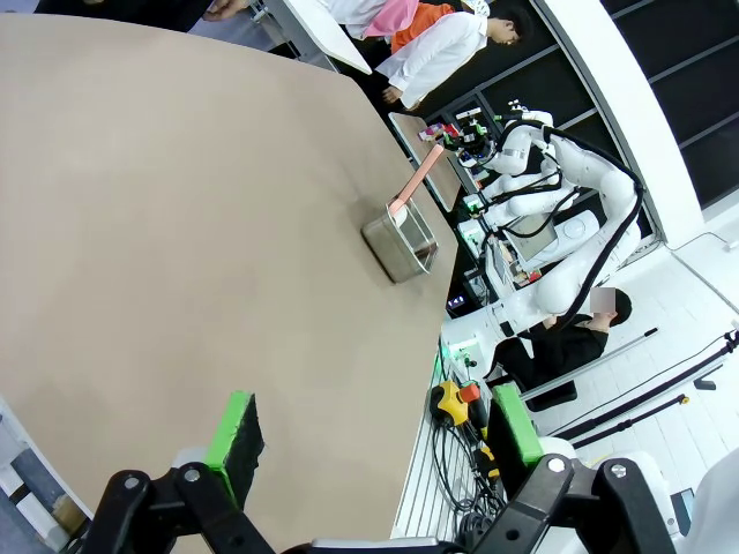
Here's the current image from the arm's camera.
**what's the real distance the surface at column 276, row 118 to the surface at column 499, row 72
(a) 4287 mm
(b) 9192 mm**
(a) 4287 mm

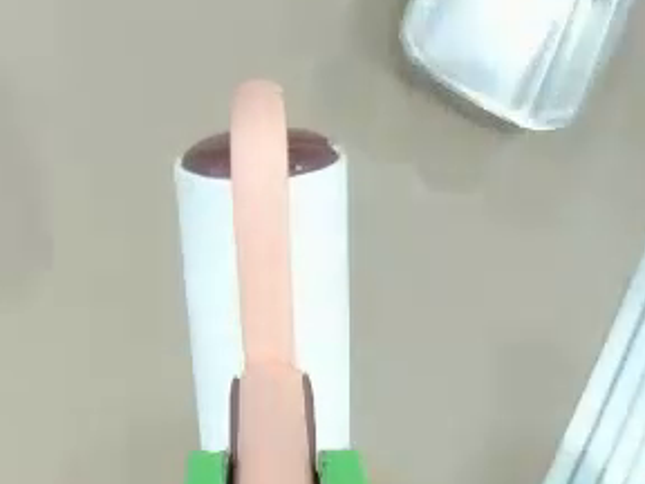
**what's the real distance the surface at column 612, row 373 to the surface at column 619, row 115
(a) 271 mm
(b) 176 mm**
(a) 271 mm

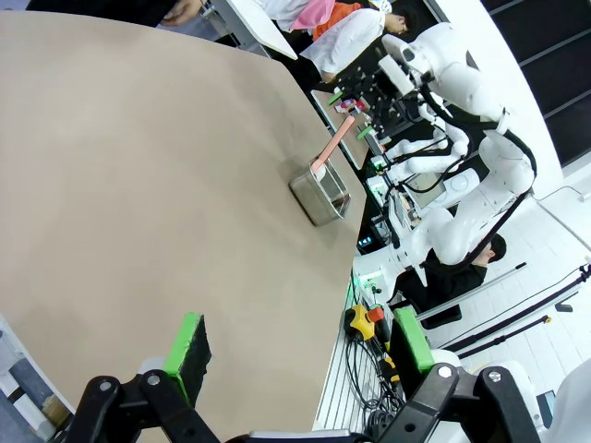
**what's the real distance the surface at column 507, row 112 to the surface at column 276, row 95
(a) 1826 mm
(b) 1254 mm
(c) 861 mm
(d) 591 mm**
(d) 591 mm

